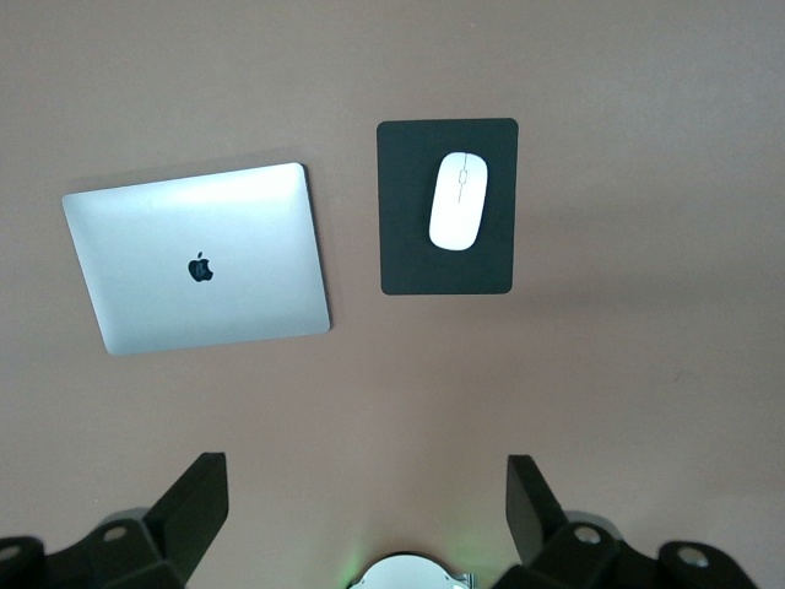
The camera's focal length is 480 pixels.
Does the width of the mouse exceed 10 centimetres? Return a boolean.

False

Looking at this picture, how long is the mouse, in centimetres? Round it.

11

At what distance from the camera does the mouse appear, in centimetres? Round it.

54

